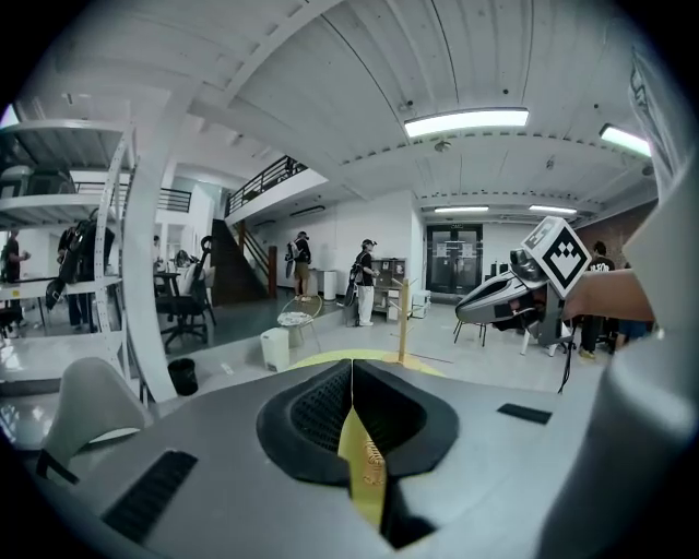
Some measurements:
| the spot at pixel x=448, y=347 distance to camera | 2.05 meters. |
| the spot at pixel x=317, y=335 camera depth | 2.50 meters. |
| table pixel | x=317, y=358 |
